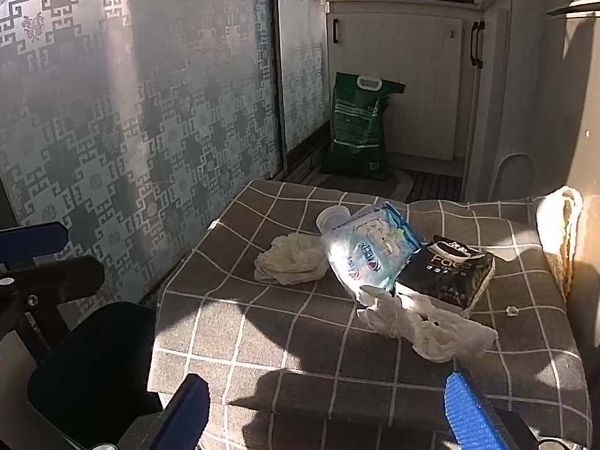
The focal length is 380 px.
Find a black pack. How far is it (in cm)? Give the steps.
Position in the image: (452, 272)
Edge pixels: (408, 261), (484, 287)
Apparent size = √((484 − 408)² + (287 − 261)²) = 80 px
Real size ≈ 5.6 cm
Distance from the camera = focal length × real size / apparent size = 380 × 5.6 / 80 = 26.6 cm
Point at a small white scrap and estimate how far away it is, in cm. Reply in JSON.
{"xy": [512, 311], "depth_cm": 24.1}
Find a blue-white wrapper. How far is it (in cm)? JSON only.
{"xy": [370, 250], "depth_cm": 26.2}
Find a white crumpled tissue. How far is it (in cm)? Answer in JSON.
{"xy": [427, 329], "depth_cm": 19.8}
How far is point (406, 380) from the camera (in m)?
0.20
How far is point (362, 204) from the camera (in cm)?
35.4
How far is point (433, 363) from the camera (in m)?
0.20
